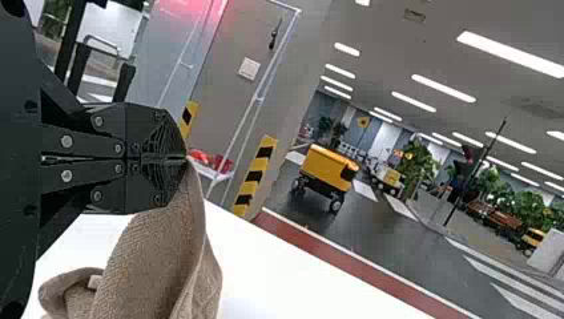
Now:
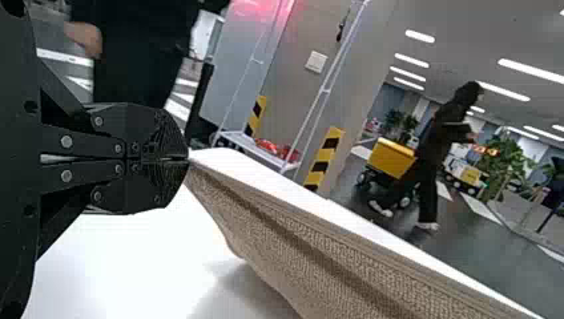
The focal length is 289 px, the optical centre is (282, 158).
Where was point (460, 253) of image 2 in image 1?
[385, 251]
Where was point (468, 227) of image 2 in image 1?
[391, 225]
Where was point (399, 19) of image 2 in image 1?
[329, 31]
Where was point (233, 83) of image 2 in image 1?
[159, 86]
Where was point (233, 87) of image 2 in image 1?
[159, 91]
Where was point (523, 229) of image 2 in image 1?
[433, 223]
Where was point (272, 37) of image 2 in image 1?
[202, 41]
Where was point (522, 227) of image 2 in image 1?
[432, 222]
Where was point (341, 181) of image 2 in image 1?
[276, 188]
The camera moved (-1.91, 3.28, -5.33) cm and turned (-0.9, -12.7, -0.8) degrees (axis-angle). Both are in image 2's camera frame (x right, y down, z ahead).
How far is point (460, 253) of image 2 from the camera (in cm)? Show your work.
Match in image 1: (385, 251)
Lens distortion: small
Corrected for the turn = (385, 251) rotated by (0.9, 12.7, 0.8) degrees = (462, 258)
Disparity in y = 258 − 253 = 5 px, too small to triangulate
Depth by eye ≈ 316.8 cm
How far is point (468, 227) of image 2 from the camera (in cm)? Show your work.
Match in image 1: (391, 225)
Lens distortion: small
Corrected for the turn = (391, 225) rotated by (0.9, 12.7, 0.8) degrees = (471, 230)
Disparity in x = 471 − 468 = 3 px, too small to triangulate
Depth by eye ≈ 431.0 cm
